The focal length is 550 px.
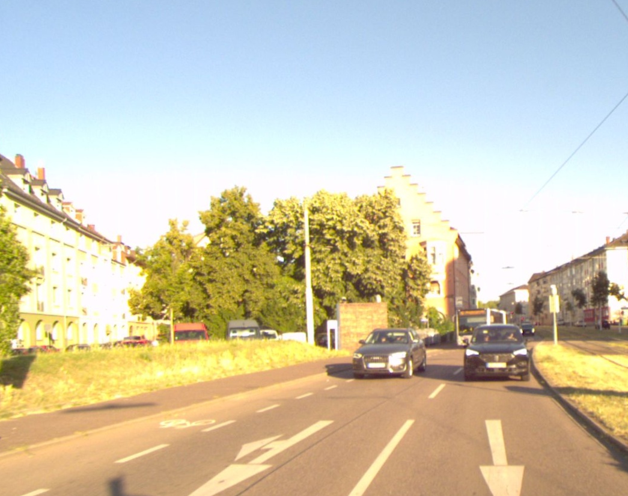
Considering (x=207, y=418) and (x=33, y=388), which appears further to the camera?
(x=33, y=388)

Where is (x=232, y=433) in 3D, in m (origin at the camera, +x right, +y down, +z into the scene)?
(-1.27, 3.04, 9.17)

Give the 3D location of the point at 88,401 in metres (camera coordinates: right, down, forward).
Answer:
(-4.56, 3.31, 12.56)

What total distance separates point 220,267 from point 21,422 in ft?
138

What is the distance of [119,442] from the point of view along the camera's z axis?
29.1 ft

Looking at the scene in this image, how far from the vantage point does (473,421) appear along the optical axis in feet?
30.5

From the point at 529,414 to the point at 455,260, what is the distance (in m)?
54.6

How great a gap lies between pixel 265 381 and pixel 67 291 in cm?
5076

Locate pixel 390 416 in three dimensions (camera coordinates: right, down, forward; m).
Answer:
(1.46, 3.13, 9.91)

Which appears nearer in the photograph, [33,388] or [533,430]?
[533,430]

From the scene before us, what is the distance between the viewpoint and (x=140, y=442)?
28.9 feet

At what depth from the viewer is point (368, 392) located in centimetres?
1388

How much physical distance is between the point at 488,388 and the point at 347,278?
1500 inches

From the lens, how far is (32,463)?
25.0ft

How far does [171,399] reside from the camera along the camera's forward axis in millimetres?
13313

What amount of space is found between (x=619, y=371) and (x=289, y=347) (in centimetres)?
1573

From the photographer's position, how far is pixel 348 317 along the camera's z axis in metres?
38.1

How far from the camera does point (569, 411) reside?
30.4 ft

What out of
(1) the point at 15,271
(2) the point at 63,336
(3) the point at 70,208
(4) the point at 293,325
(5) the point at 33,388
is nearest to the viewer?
(5) the point at 33,388

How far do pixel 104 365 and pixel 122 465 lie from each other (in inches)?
343

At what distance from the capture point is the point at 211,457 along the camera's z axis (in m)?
7.48

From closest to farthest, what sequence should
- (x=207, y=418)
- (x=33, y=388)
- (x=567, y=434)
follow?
1. (x=567, y=434)
2. (x=207, y=418)
3. (x=33, y=388)

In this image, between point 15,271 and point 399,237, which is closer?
point 15,271
